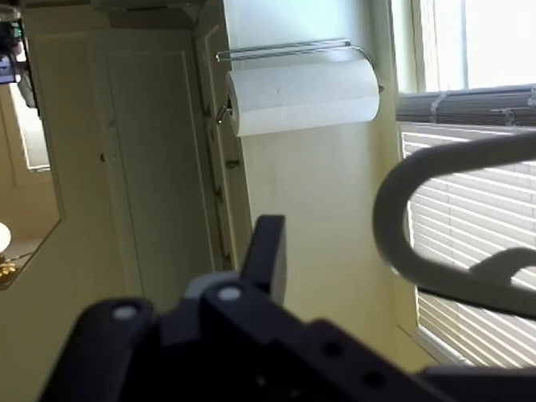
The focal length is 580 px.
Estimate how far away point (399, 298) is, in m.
1.40
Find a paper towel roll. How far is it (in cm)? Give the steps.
Location: (288, 98)
Edge pixels: (231, 104), (377, 88)
Size in the image = sqrt((377 - 231)**2 + (104 - 88)**2) = 147 px
Actual size ~ 30.1 cm
Depth = focal length * actual size / size in the image = 580 * 30.1 / 147 = 118.8 cm
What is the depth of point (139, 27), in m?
2.00
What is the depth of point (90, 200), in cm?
205.9
